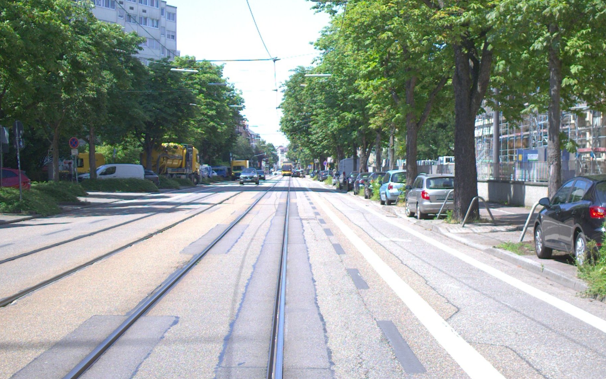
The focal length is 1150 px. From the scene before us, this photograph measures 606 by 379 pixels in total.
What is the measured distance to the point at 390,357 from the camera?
30.2 feet

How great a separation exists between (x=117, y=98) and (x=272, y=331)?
52.1m

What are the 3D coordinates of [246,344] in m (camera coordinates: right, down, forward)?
(-0.49, 1.32, 9.89)

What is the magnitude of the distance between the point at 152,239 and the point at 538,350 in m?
14.7

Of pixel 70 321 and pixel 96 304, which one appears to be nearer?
pixel 70 321

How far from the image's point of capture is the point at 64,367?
8.70m

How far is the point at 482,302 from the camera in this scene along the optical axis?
44.1 feet

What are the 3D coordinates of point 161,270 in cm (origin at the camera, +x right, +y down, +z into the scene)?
(-207, 117, 1680)

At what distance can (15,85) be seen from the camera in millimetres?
49493

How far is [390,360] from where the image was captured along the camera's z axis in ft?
29.7

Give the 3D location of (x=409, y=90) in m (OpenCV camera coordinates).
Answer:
(4.39, -4.05, 47.18)

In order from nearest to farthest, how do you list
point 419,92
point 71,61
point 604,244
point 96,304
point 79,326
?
1. point 79,326
2. point 96,304
3. point 604,244
4. point 71,61
5. point 419,92

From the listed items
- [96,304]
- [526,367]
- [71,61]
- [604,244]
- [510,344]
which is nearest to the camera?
[526,367]

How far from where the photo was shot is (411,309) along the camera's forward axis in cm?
1238

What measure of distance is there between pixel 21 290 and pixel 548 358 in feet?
22.9

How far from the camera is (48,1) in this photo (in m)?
40.9

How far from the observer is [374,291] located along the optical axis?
1397 centimetres

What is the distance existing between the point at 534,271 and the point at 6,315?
9606mm

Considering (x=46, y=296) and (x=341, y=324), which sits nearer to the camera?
(x=341, y=324)

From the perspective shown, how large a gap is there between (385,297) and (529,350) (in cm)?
382

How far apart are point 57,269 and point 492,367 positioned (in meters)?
9.72

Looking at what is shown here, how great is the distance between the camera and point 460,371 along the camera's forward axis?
339 inches

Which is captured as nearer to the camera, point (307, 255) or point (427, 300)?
point (427, 300)
